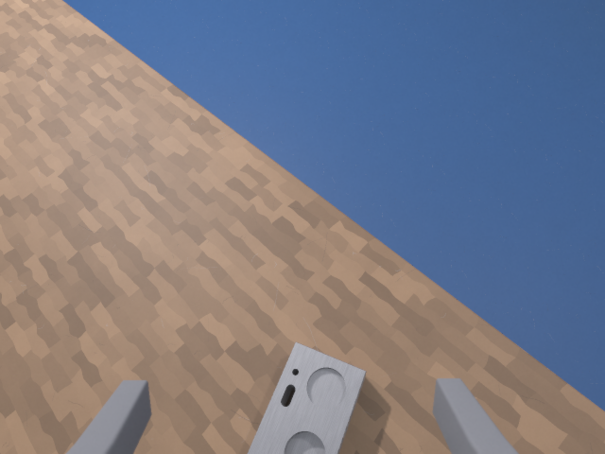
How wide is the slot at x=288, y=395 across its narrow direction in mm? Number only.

9

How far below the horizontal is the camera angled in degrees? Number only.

59

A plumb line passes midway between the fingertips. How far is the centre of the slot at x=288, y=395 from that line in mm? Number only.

50

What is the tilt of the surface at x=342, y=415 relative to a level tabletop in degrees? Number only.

0

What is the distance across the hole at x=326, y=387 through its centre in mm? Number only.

34

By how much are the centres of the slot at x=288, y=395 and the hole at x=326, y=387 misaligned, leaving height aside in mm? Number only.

34

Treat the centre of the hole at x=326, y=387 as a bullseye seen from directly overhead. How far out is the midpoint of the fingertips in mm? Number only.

41

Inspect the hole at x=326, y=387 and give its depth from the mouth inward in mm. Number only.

5

